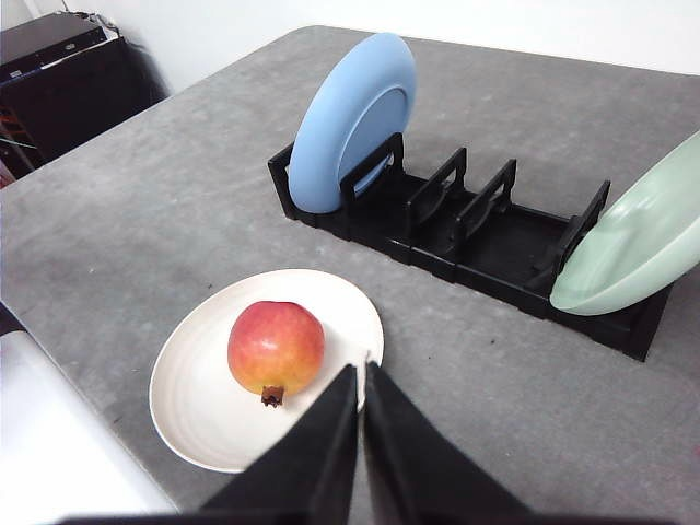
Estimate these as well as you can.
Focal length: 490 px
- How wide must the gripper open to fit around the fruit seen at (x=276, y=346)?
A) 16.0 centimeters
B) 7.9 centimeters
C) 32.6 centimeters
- B
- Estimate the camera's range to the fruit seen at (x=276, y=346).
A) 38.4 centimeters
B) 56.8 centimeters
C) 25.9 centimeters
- A
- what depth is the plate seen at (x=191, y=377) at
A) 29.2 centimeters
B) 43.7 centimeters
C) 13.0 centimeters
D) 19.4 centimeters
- B
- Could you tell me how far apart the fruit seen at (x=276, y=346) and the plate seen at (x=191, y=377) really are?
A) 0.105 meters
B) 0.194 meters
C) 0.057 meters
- A
